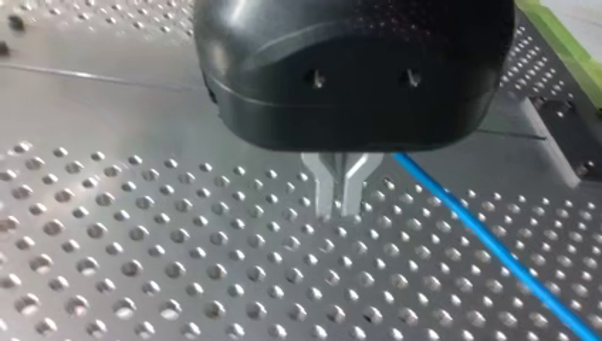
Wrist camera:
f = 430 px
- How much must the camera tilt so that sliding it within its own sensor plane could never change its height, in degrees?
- 44 deg
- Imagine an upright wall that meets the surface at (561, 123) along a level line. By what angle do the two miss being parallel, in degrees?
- 89 deg
